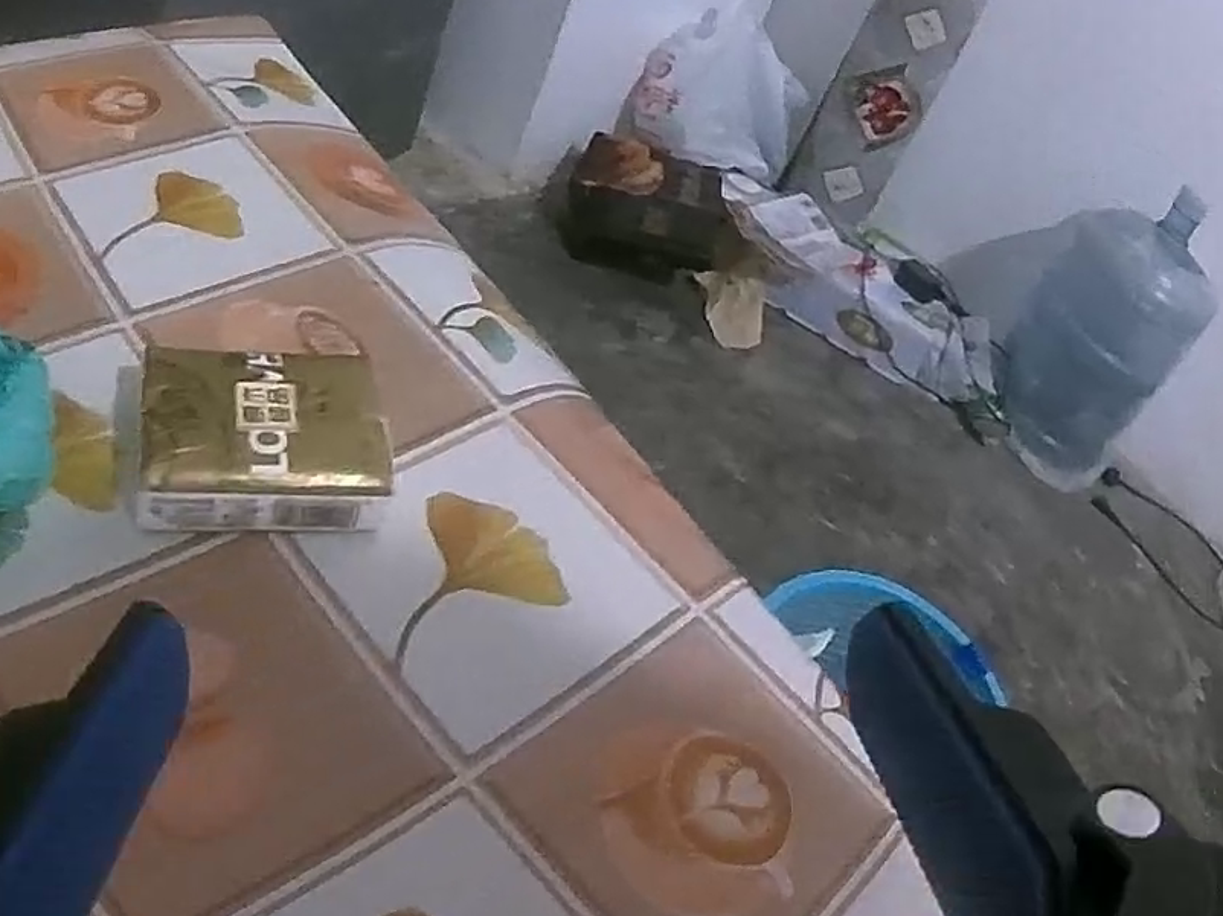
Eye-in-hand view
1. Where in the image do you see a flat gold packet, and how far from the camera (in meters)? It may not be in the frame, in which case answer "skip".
(264, 441), 0.254 m
